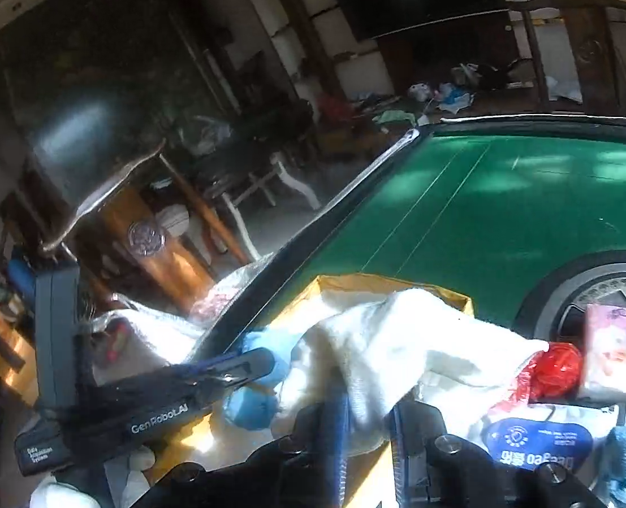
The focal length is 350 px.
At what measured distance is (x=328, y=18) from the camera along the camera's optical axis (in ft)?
7.569

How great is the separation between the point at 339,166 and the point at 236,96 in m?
1.433

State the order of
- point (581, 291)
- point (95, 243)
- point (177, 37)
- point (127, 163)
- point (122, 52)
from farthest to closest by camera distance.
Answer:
point (177, 37) → point (122, 52) → point (95, 243) → point (127, 163) → point (581, 291)

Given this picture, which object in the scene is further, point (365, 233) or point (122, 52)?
point (122, 52)

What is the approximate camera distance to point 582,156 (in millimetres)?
357

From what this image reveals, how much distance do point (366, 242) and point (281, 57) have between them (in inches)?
117.90

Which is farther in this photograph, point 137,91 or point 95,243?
point 137,91

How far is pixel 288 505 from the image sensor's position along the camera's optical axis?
0.063m

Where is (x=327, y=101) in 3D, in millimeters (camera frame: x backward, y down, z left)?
(-2678, -1256, -83)

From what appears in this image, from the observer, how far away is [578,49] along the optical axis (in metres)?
0.642

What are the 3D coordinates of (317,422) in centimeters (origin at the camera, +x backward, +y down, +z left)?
(-9.1, 4.8, 0.0)

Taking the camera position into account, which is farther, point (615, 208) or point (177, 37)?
point (177, 37)

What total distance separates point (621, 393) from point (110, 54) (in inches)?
134.50

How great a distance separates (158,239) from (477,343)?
0.840 metres

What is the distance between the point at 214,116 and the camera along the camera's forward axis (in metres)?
1.691

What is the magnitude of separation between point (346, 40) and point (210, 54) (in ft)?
4.554

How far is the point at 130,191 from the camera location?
781mm

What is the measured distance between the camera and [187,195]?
2.897ft

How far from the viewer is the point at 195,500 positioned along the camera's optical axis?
0.062 m

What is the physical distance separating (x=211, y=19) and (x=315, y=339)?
3.776m

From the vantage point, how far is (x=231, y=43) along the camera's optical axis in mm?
2986

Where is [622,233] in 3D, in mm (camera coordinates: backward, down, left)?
(-238, -31, -297)

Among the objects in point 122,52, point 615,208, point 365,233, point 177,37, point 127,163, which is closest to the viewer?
point 615,208
